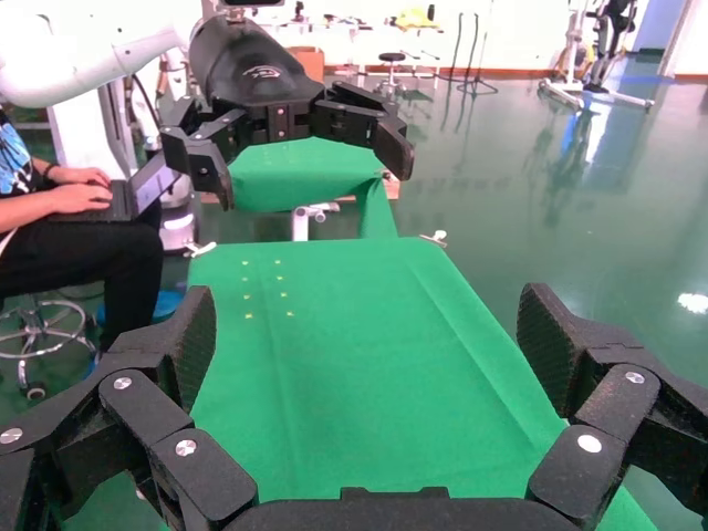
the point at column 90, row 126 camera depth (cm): 128.0
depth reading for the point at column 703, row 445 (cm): 9.3
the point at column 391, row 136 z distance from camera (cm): 25.6
